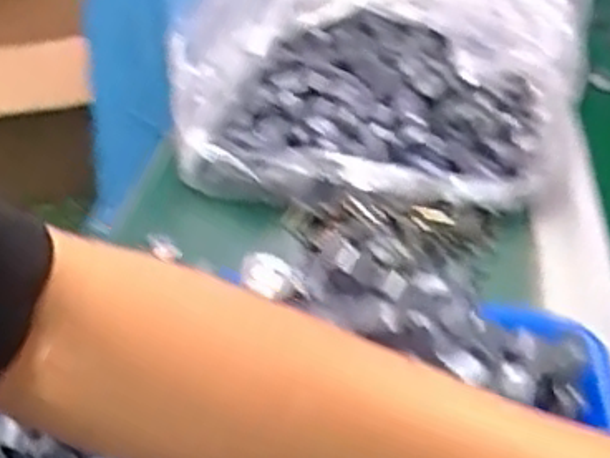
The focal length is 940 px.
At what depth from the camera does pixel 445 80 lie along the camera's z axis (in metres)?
0.771

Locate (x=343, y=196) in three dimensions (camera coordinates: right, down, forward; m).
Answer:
(0.027, -0.023, 0.656)

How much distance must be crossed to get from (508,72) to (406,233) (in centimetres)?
18.9

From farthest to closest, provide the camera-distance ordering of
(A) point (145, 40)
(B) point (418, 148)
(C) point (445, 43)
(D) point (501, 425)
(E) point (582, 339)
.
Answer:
1. (A) point (145, 40)
2. (C) point (445, 43)
3. (B) point (418, 148)
4. (E) point (582, 339)
5. (D) point (501, 425)

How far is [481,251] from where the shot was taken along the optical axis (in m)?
0.657

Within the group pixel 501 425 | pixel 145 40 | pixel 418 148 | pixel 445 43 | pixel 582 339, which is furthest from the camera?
pixel 145 40

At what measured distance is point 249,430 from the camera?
34.1 centimetres

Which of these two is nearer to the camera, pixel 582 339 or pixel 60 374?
pixel 60 374

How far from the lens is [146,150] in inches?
52.15

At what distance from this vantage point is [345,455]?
0.337 metres

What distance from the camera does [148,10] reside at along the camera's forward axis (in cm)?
119.3

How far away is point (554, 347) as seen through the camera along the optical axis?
0.501m

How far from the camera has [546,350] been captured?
0.504 meters

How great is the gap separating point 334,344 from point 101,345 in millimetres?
86

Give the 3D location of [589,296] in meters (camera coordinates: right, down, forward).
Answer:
(0.208, 0.049, 0.697)

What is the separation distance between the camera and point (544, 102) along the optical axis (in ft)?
2.192

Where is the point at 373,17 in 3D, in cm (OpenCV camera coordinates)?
(6.1, -18.6, 82.0)

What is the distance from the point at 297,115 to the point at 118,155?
0.725 metres

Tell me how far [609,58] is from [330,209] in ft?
1.450

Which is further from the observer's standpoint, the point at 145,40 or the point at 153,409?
the point at 145,40

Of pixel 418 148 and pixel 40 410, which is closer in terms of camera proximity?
pixel 40 410

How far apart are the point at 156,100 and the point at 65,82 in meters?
0.854

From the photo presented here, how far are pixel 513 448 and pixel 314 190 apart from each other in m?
0.354
